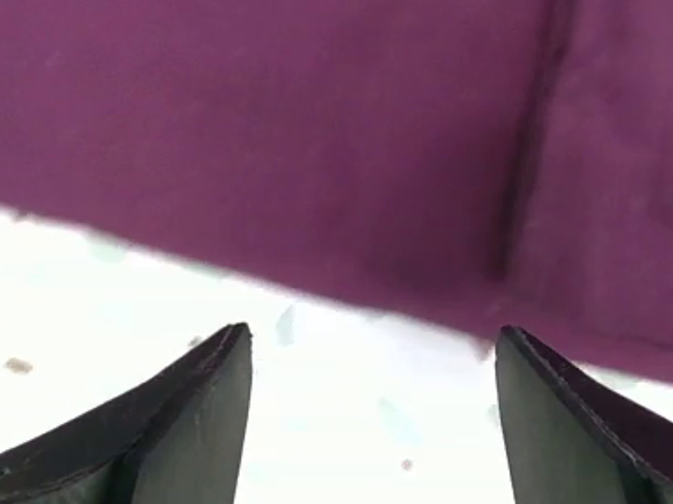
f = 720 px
(1) Can you tell how far pixel 180,73 is from the camera? [inches] Roughly is fine. Format: JSON
Solution: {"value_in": 7}
(2) Say the depth of pixel 155,42. [inches] Roughly is fine. Format: JSON
Solution: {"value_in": 7}
(3) need distance pixel 487,173 to pixel 274,225
[inches] Roughly is fine. Format: JSON
Solution: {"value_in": 2}
(4) What distance is pixel 274,225 from the camera at? [inches] Roughly is fine. Format: JSON
Solution: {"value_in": 8}
(5) Guess how far pixel 487,173 is from the lens. [inches] Roughly is fine. Format: JSON
Solution: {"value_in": 7}
